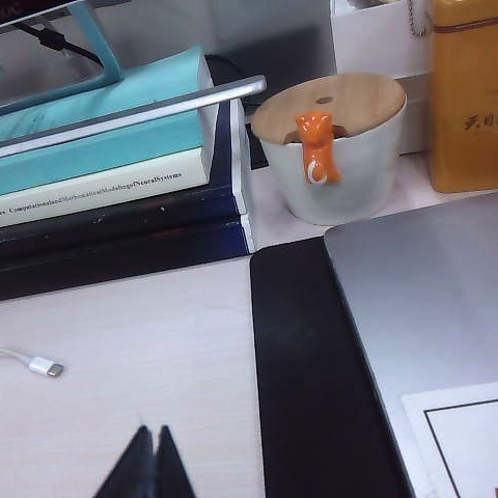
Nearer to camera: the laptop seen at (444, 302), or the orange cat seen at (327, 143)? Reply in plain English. It's the laptop.
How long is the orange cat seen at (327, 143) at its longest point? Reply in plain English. Around 4.5 centimetres, longest side.
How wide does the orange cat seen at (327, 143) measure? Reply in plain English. That'd be about 1.7 centimetres.
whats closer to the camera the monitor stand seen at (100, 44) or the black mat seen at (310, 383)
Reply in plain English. The black mat, by the look of it.
